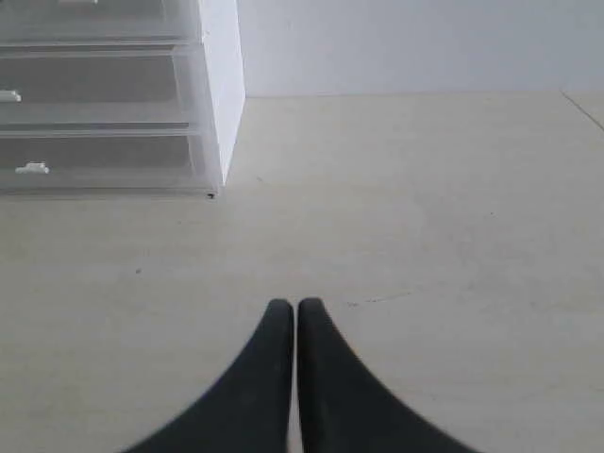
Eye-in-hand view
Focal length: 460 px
**Please report the distance between the lens and pixel 206,252.
Options: 15.5 inches | 7.5 inches**
15.5 inches

**Find the distance between pixel 485,274 and pixel 211,266.
Options: 2.5 inches | 4.7 inches | 15.7 inches | 8.5 inches**
8.5 inches

**does the camera sit more than 7 inches from pixel 211,266
Options: Yes | No**
Yes

**Check whether the distance from the camera to pixel 567,59 is below 10 inches.
Options: No | Yes**
No

**I want to know how far pixel 485,274 is from the camera.
Options: 3.1 inches | 14.4 inches | 6.6 inches | 1.4 inches**
14.4 inches

**Compute the depth of pixel 337,285 in camera coordinates.
Options: 14.1 inches | 67.0 inches | 30.7 inches**
14.1 inches

